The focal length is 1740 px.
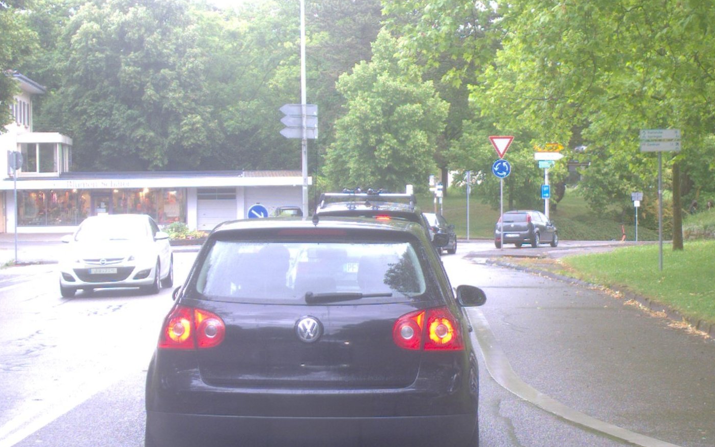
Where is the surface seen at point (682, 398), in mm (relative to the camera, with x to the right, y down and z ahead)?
(2748, 1476, 14738)

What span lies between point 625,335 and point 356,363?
13.8 m

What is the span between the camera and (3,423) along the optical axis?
1250 cm

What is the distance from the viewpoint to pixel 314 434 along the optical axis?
8334mm

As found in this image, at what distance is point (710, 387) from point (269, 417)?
26.9ft

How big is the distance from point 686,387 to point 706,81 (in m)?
24.9

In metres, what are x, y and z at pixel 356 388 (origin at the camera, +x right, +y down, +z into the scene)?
(-0.01, 0.79, 8.42)

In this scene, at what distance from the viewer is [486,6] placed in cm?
3043

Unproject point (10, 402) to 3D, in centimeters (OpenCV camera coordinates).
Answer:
(-274, 141, 1381)

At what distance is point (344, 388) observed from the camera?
841 cm

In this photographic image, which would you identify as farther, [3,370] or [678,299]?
[678,299]

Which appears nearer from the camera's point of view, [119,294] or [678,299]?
[678,299]

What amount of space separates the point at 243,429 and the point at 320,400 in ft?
1.28

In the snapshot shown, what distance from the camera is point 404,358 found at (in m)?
8.38

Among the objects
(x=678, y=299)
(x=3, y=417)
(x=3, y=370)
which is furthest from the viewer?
(x=678, y=299)

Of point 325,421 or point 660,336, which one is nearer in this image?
point 325,421

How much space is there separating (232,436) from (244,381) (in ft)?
0.87

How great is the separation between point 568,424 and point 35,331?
1167 centimetres

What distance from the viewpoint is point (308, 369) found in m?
8.38

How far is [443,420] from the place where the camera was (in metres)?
8.47

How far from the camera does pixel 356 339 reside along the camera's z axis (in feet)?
27.5

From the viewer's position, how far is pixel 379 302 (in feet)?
32.4

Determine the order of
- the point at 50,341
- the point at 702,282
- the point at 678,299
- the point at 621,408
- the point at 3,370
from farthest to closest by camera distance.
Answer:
the point at 702,282
the point at 678,299
the point at 50,341
the point at 3,370
the point at 621,408
